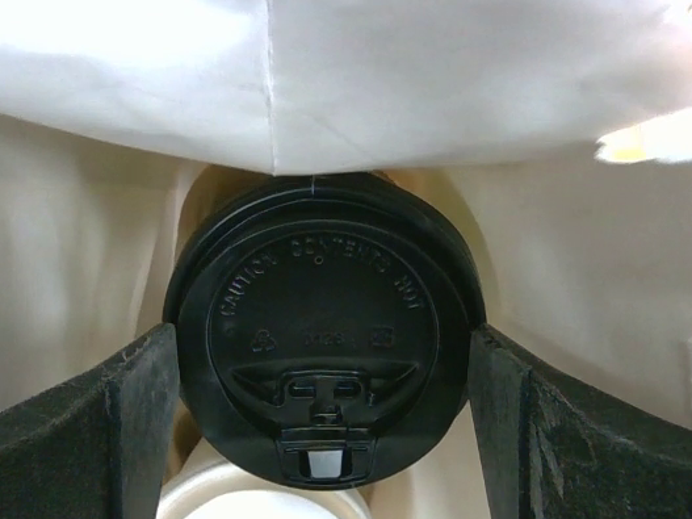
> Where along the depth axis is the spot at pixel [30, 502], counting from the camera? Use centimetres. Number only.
7.0
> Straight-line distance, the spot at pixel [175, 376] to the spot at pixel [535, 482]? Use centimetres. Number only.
8.3
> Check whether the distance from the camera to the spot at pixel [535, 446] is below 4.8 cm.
no
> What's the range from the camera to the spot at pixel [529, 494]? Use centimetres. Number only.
10.1
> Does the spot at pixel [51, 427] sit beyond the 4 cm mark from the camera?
yes
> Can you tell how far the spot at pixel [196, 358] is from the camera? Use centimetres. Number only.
14.4
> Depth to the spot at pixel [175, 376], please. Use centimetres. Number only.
13.4
